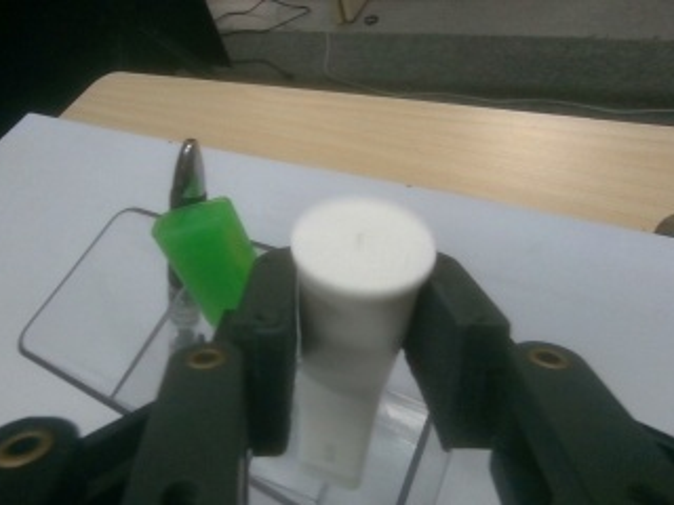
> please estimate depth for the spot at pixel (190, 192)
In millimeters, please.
approximately 131 mm
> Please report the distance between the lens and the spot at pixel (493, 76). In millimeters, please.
approximately 1353 mm
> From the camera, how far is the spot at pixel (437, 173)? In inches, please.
approximately 12.1 in
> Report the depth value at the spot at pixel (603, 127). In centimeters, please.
approximately 30.2 cm
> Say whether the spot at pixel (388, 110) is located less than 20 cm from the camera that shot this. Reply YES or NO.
NO
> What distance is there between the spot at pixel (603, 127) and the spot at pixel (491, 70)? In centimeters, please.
approximately 119.5 cm
